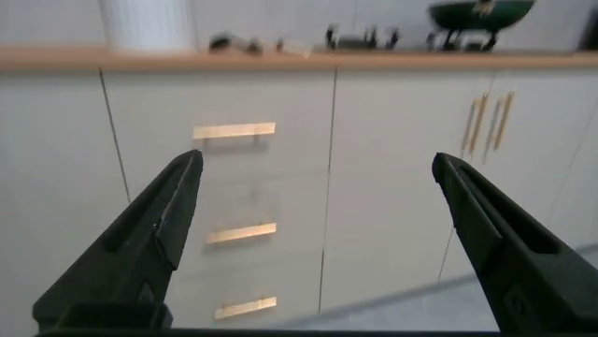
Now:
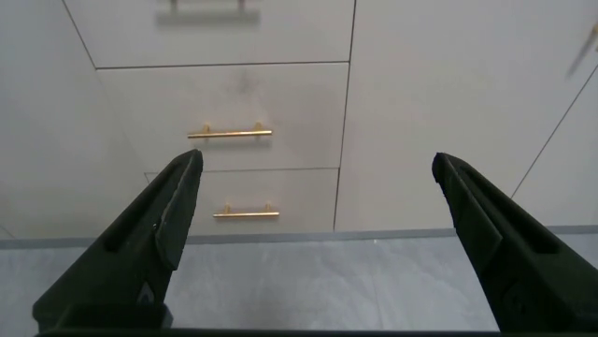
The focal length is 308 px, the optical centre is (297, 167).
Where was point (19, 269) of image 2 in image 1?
out of view
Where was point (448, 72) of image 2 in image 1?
[393, 171]
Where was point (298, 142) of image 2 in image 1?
[292, 234]
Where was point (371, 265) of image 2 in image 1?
out of view
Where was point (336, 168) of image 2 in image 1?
[321, 252]
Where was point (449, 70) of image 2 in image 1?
[393, 170]
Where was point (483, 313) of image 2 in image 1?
out of view
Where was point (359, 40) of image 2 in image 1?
[336, 155]
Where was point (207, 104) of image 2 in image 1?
[222, 210]
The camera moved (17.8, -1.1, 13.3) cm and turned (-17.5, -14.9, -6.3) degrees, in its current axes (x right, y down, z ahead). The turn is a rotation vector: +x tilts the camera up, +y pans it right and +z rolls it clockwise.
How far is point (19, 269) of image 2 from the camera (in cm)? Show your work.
Same point in image 1: out of view, so can't triangulate
Estimated depth ~ 78.1 cm
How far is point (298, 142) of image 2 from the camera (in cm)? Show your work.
Same point in image 1: (292, 234)
Lens distortion: small
Without the rotation = (292, 234) rotated by (17.5, 14.9, 6.3) degrees = (371, 143)
Shift in x = 371 - 298 = 73 px
Pixels from centre = 371 - 297 = 74 px
Depth = (focal length * move right - pixels from centre * move ahead) / shift = (308 * 17.8 - 74 * 13.3) / 73 = (5482.4 - 984.2) / 73 = 4498.2 / 73 = 61.6 cm
